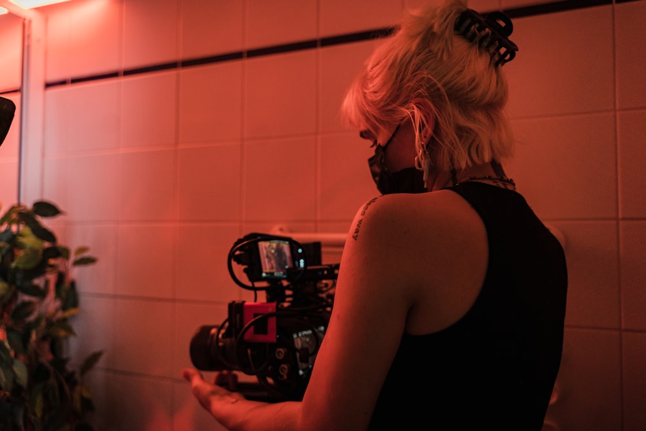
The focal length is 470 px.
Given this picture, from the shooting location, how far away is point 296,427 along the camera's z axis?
72 centimetres

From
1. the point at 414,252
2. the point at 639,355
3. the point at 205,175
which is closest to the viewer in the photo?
the point at 414,252

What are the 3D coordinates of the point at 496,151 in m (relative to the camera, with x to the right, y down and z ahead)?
(0.30, -0.11, 0.83)

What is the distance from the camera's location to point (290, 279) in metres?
1.03

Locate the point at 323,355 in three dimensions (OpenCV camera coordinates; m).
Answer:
(0.00, 0.20, 0.68)

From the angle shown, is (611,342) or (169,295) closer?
(611,342)

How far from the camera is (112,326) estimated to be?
1.90 m

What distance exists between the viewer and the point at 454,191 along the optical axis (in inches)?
27.3

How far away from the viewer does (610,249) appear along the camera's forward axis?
1260mm

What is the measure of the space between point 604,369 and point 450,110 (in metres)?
0.93

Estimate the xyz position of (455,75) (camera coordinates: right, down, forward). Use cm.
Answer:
(22, -23, 78)

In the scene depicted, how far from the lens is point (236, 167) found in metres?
1.71

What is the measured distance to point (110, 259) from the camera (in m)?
1.91

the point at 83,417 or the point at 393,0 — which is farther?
the point at 83,417

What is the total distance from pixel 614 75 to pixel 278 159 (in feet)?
3.38

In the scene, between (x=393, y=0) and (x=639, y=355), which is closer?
(x=639, y=355)

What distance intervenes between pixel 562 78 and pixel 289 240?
906 mm

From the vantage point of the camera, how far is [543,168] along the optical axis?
1.33m

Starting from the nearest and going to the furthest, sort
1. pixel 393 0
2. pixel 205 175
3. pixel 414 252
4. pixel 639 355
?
pixel 414 252
pixel 639 355
pixel 393 0
pixel 205 175

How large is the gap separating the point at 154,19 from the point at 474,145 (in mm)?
1565

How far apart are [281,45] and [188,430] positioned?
1440 mm

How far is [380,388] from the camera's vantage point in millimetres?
665

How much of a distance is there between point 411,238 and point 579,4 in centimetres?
108
